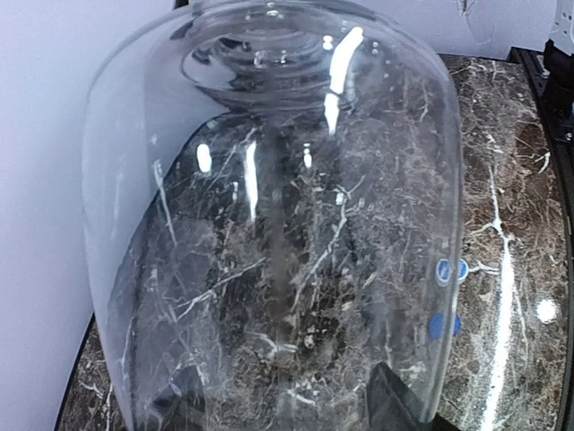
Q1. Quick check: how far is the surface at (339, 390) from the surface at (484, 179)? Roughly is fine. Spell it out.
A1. Thirty-five centimetres.

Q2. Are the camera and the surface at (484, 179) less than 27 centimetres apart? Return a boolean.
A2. False

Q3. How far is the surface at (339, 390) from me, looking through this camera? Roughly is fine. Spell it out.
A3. Thirty-one centimetres.

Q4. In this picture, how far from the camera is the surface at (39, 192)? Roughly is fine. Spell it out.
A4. Thirty-eight centimetres.

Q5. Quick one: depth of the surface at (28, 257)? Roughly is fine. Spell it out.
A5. Thirty-seven centimetres.

